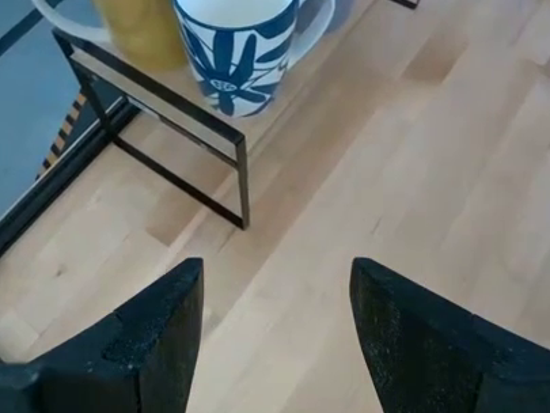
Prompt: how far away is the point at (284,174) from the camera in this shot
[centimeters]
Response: 51.4

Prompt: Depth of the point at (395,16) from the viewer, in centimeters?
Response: 61.8

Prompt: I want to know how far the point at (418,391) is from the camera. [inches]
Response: 3.0

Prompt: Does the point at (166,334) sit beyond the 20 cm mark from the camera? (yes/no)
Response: No.

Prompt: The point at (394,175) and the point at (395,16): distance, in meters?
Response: 0.250

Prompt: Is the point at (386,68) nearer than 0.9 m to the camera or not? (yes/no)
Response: Yes.

